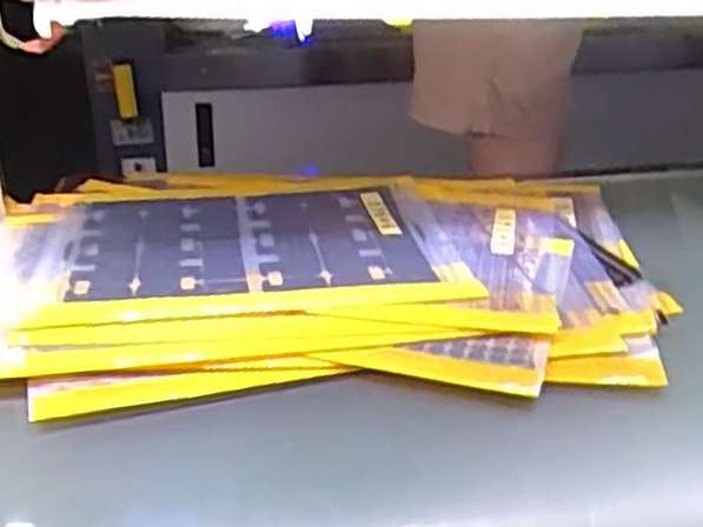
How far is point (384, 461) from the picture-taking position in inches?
32.63

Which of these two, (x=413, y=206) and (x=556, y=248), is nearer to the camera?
(x=556, y=248)

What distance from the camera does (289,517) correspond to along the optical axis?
0.853m

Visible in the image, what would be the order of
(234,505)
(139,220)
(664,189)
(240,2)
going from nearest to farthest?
(240,2), (234,505), (139,220), (664,189)

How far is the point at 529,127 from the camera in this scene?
1684mm

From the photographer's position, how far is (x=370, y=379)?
69.5 cm

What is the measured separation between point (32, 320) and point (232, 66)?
1.034m

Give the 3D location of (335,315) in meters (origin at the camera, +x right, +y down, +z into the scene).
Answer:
(-0.014, 0.044, 0.756)

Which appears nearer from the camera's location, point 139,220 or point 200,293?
point 200,293

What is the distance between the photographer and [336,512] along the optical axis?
860 mm

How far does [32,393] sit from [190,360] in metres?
0.122

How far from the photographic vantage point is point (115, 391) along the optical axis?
2.175ft

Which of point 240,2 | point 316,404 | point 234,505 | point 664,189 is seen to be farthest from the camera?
point 664,189

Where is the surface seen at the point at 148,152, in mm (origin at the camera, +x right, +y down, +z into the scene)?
(-388, -213, 1712)

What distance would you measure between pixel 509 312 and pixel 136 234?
0.376 meters

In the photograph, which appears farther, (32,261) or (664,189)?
(664,189)

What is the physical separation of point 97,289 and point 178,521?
0.233 meters

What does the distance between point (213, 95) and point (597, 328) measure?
1.159m

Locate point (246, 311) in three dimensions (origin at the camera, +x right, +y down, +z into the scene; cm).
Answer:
(-8.9, 4.1, 75.9)

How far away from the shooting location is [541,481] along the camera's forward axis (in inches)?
35.08

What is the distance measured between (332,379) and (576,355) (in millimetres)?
191

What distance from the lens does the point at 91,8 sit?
2.051 feet

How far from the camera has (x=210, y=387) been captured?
668mm
